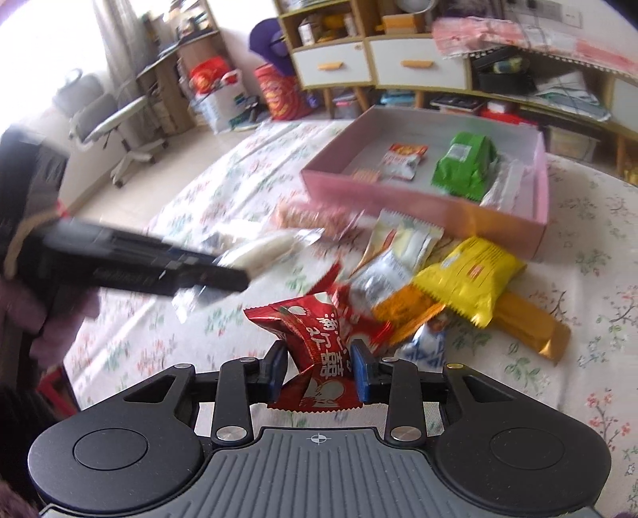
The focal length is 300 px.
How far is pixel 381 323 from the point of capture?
7.72 inches

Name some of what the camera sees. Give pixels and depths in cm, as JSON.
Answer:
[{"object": "red snack packet", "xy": [317, 351], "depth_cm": 11.8}]

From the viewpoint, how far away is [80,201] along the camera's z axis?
5.987ft

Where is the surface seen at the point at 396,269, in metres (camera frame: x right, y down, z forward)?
(0.057, -0.004, 0.219)

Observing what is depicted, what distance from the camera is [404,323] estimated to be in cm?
19.8

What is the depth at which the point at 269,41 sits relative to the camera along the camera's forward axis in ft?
3.585

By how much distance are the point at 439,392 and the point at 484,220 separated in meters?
0.189

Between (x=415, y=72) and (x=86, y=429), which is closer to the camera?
(x=86, y=429)

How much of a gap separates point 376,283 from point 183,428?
0.588 feet

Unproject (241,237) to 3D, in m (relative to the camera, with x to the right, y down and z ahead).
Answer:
(-0.082, -0.039, 0.303)

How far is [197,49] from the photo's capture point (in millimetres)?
1414

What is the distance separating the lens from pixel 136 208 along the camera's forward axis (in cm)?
138.9

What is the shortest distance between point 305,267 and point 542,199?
0.780 ft

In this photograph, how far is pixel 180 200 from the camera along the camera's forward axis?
1.502 feet

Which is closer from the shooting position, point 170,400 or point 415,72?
point 170,400

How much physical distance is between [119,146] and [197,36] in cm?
107.7

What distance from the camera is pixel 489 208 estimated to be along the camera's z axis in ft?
0.686

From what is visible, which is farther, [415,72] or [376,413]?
[415,72]
